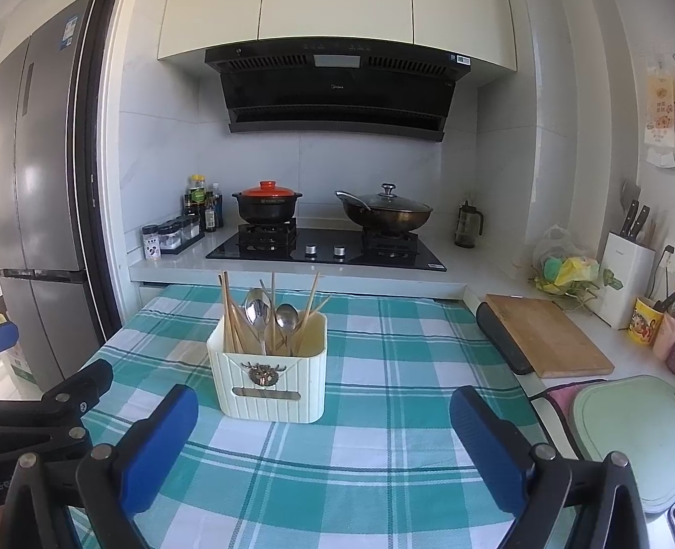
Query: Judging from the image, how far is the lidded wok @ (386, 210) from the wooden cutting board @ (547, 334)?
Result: 58.6 centimeters.
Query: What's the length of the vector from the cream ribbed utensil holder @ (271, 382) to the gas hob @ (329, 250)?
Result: 66.6 centimeters.
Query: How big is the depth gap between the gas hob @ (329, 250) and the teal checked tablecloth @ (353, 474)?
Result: 67.1 centimeters.
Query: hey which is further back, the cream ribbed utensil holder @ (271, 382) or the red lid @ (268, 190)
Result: The red lid.
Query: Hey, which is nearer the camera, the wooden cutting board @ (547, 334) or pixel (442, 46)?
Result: The wooden cutting board @ (547, 334).
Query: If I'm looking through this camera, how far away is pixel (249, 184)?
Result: 128.8 centimeters.
